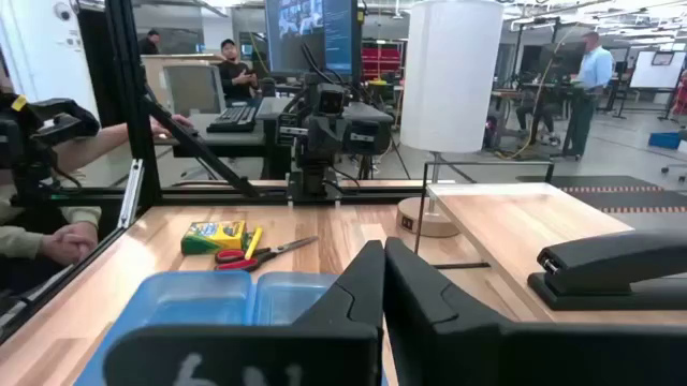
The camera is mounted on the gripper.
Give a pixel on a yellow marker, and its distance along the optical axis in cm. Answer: (254, 241), 61 centimeters
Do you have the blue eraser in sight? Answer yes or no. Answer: no
